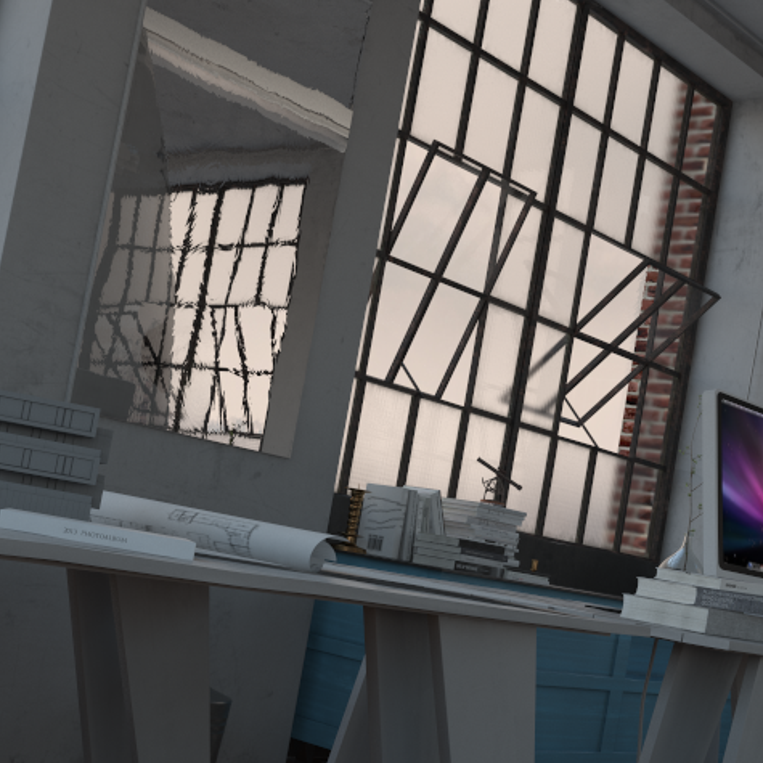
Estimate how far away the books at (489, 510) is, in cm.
522.9
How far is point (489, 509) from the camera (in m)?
5.210
